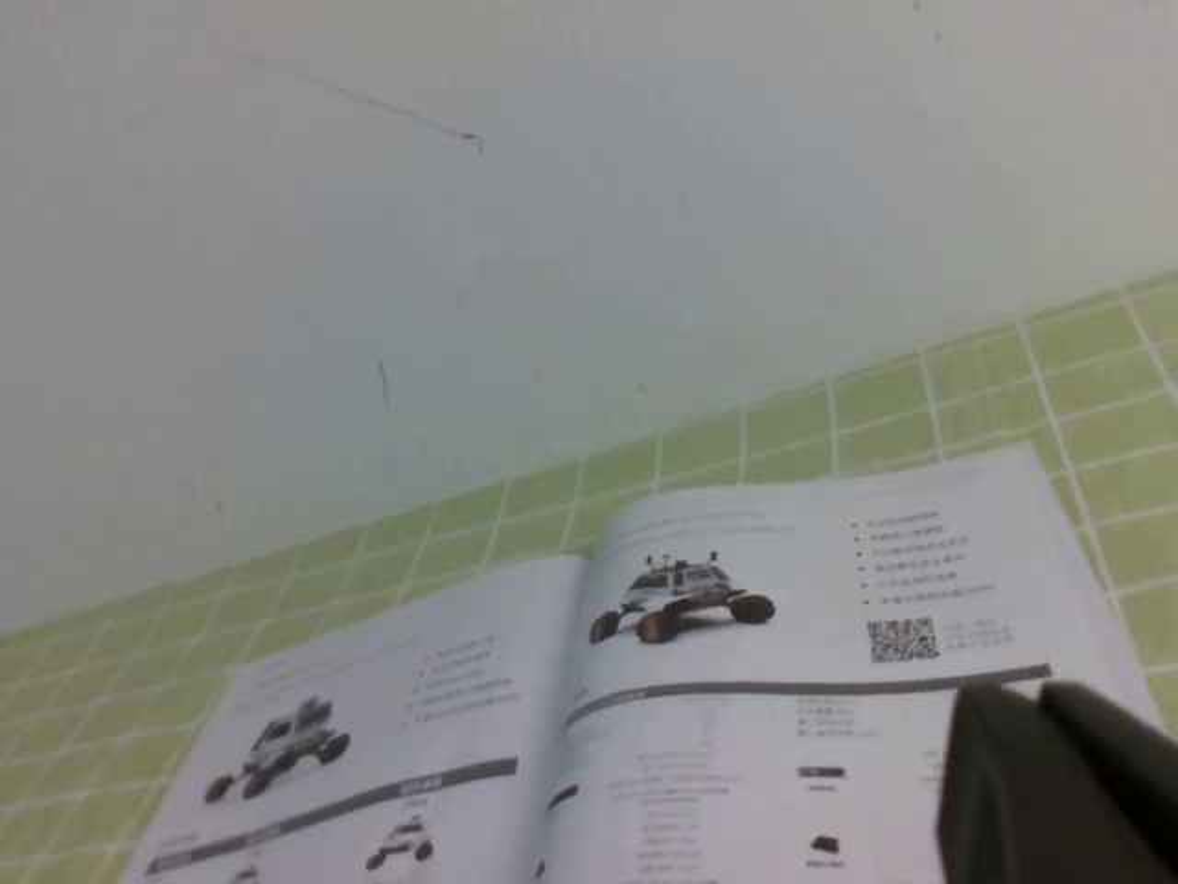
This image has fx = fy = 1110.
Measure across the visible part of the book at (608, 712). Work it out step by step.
Physical span ≈ 40.8 cm
Opposite edges: (182, 769), (1129, 644)
Span in pixels = √((1129 - 182)² + (769 - 644)²) = 955 px
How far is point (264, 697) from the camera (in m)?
0.549
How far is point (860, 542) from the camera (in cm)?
46.6
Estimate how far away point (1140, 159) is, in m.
0.509
